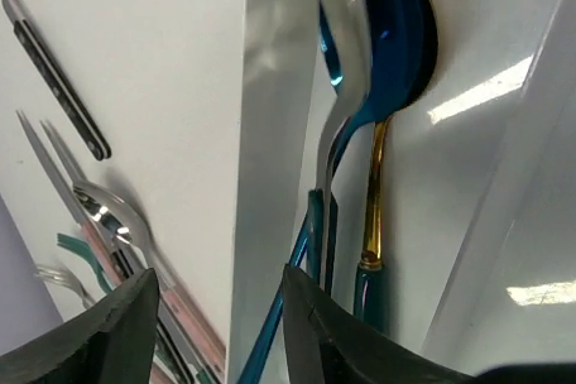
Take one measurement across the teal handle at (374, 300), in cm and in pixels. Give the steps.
True size ~ 1.2 cm
Endpoints: (354, 300), (388, 300)
Size in the image = 388 - 354 = 34 px
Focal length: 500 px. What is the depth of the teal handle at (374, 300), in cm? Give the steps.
Depth = focal length * true size / size in the image = 500 * 1.2 / 34 = 17.6 cm
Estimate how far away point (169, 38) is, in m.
0.234
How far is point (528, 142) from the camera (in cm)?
12.7
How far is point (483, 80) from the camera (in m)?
0.133
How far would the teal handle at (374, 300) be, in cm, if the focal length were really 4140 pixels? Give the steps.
Depth = focal length * true size / size in the image = 4140 * 1.2 / 34 = 146.1 cm
